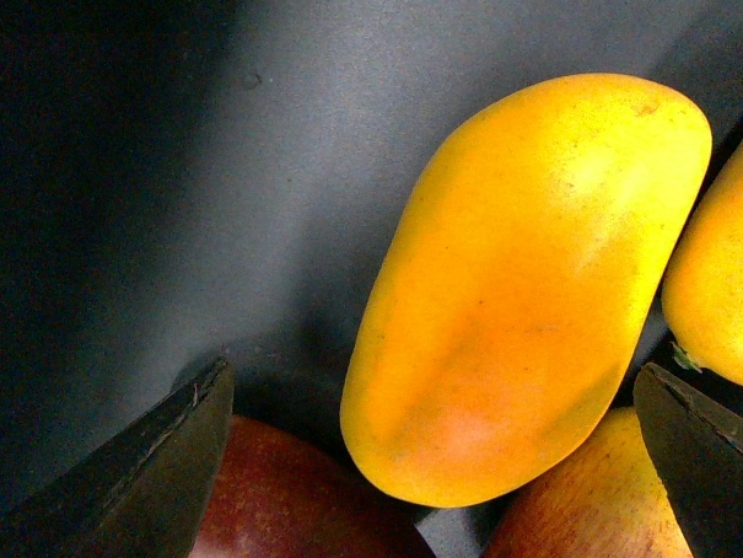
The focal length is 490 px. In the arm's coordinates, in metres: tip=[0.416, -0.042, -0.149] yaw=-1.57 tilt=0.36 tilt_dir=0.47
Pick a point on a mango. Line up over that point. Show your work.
Mango: at (527, 288)
Where the gripper would land: (431, 377)
Gap right in the image: about 0.017 m
Gap up in the image: about 0.020 m
Image right, in the arm's axes = (cos(yaw), sin(yaw)) = (cos(-1.57), sin(-1.57)) = (0.001, -1.000)
Image up, in the arm's axes = (-sin(yaw), cos(yaw)) = (1.000, 0.001)
Move = gap right * image right + gap up * image up = 0.017 * (0.001, -1.000) + 0.020 * (1.000, 0.001) = (0.020, -0.017) m
Target = tip + move = (0.416, -0.042) + (0.020, -0.017) = (0.436, -0.059) m
Distance to move = sqrt(0.020^2 + (-0.017)^2) = 0.026 m
Lined up before the move (within 0.02 m)? 0.026 >= 0.02, so no
